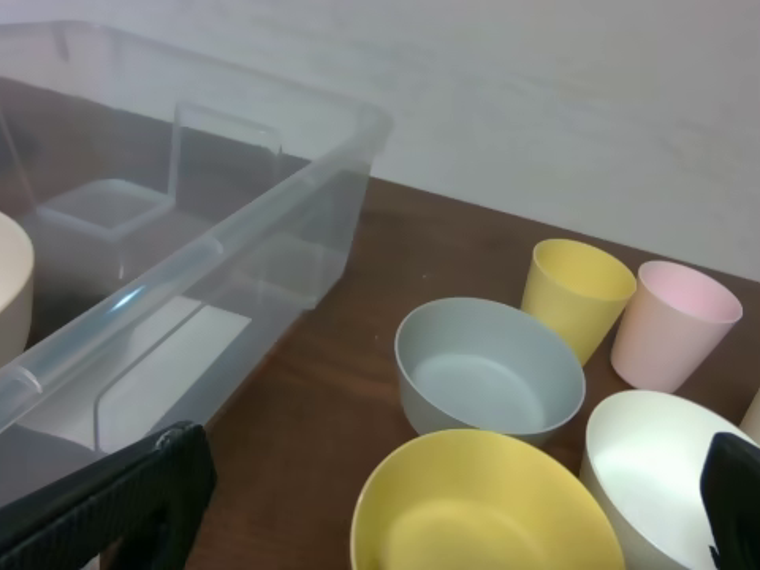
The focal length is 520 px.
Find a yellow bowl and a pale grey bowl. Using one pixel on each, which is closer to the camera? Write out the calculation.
Yellow bowl: pixel (474, 504), depth ≈ 27.0 cm
Pale grey bowl: pixel (491, 369), depth ≈ 36.8 cm
Depths: 27.0 < 36.8
Closer: yellow bowl
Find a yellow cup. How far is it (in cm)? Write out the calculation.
Pixel: (569, 306)
Opposite edges: (533, 263), (614, 321)
Size in pixels = √((614 − 533)² + (321 − 263)²) = 100 px
Actual size ≈ 6.8 cm
Distance = focal length × actual size / size in pixels = 520 × 6.8 / 100 = 35.4 cm
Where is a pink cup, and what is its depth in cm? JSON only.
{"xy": [681, 314], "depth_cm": 34.1}
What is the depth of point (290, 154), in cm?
40.2
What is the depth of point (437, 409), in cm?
28.2
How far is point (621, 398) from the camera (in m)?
0.306
